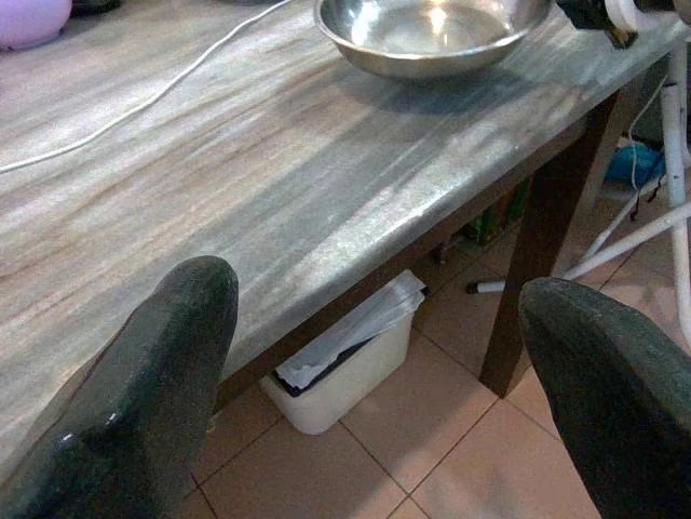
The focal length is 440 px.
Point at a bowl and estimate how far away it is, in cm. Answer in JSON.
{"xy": [431, 31], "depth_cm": 34.0}
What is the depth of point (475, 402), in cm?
88.4
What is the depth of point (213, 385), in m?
0.09
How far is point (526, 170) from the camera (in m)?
0.27
